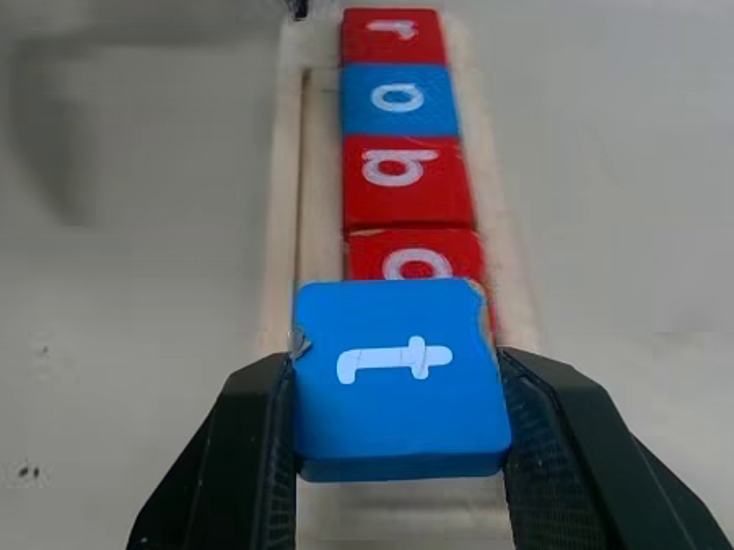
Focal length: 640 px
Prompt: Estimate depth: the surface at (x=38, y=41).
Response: 8.2 inches

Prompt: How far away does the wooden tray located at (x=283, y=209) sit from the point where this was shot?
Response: 6.3 inches

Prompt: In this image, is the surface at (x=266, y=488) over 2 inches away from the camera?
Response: Yep

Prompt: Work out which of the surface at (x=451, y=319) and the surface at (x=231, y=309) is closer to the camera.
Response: The surface at (x=451, y=319)

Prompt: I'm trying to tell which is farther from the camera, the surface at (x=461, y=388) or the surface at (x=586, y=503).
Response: The surface at (x=461, y=388)

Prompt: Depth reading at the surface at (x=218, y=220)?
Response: 6.4 inches

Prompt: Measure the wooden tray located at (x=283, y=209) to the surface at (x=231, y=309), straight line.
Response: 1.2 inches

